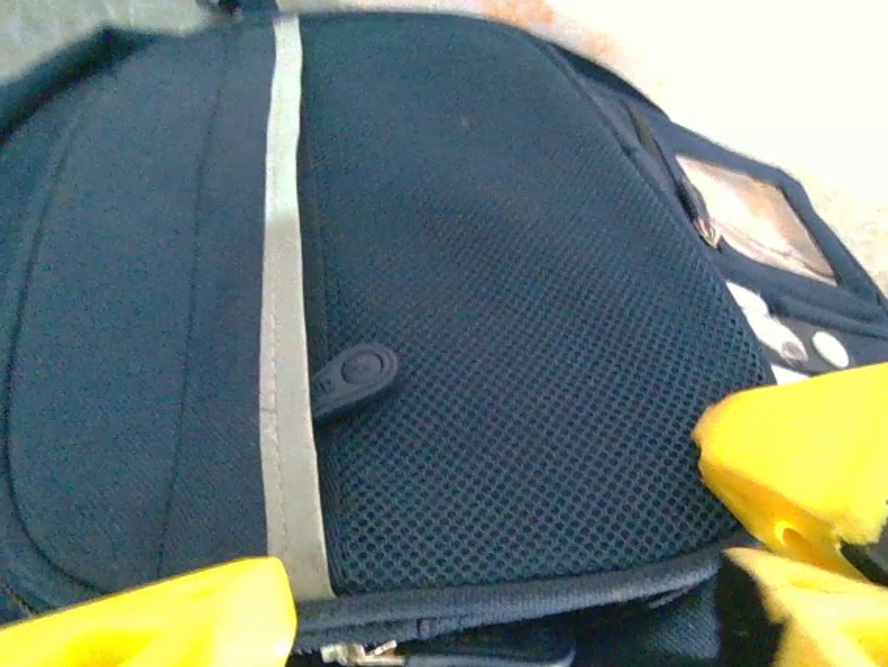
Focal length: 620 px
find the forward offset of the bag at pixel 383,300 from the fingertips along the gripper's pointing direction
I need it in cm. Approx. 6.2 cm.
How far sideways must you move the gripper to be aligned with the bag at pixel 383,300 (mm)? My estimate is 27 mm left.
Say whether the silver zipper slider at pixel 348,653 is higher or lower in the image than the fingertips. In the image, the silver zipper slider at pixel 348,653 appears lower than the fingertips.
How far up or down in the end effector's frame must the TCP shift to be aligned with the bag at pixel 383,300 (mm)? Move the gripper 23 mm up.
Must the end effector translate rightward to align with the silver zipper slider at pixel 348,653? No
